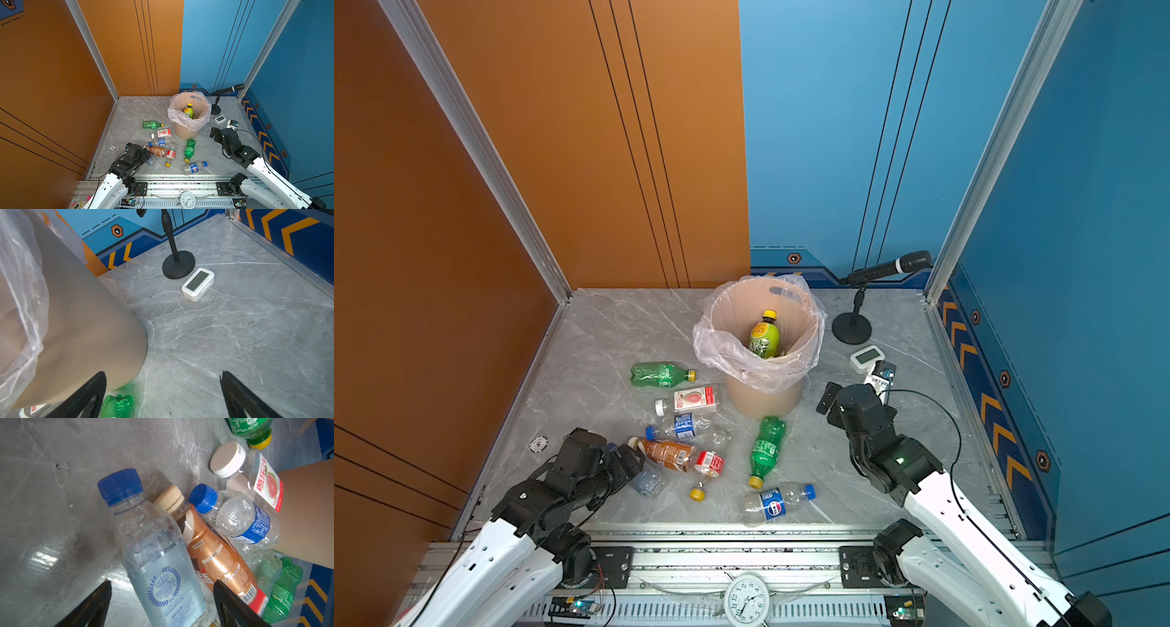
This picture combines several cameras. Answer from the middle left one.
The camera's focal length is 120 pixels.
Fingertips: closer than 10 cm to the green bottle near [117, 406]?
No.

